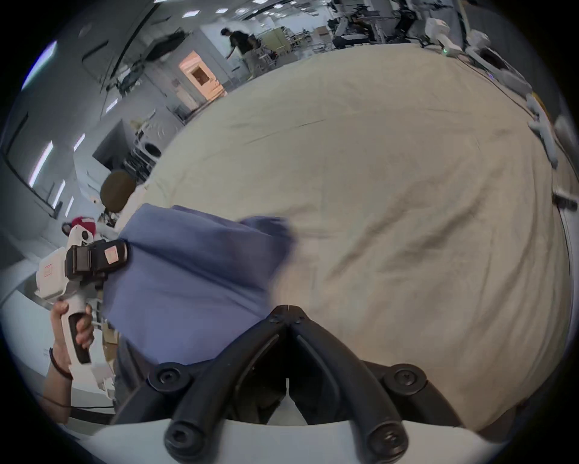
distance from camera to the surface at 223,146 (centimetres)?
Approximately 32.4 cm
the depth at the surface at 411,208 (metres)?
Approximately 0.115 m
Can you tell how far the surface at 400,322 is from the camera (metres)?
Approximately 0.088 m
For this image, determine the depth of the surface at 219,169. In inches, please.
Approximately 10.9 in
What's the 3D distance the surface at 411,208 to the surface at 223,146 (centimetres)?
Approximately 36.1 cm
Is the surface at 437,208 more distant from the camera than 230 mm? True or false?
False
